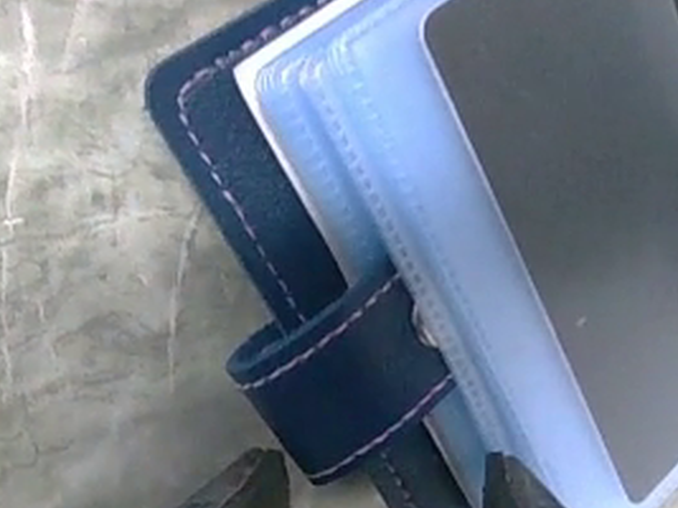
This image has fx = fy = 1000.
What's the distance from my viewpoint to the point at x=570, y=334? 0.146 m
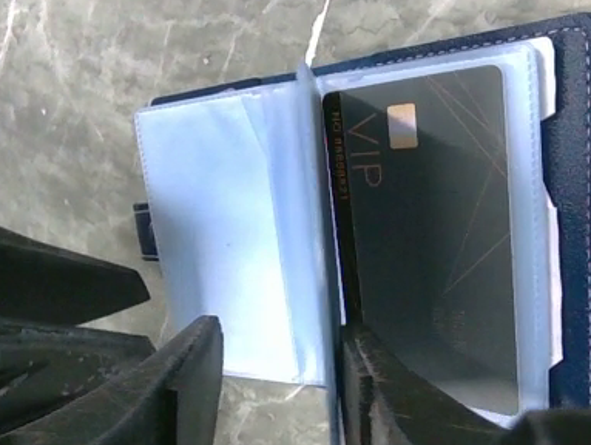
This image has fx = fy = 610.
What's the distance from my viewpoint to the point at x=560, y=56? 0.130 m
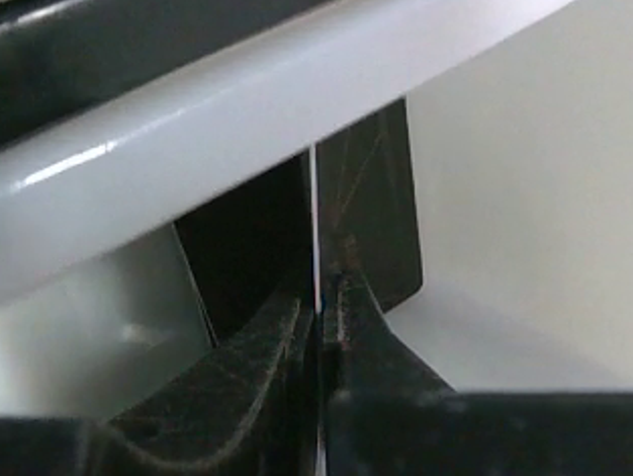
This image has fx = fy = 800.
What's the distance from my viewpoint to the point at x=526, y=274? 0.175 m
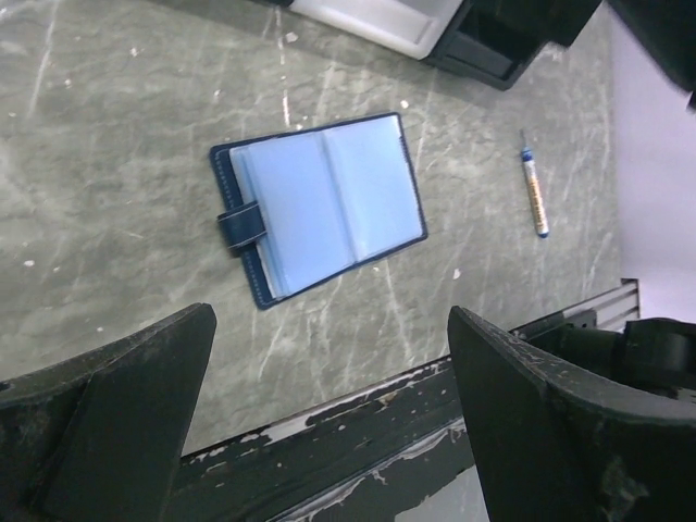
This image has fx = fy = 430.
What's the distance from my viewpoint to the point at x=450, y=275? 0.395 m
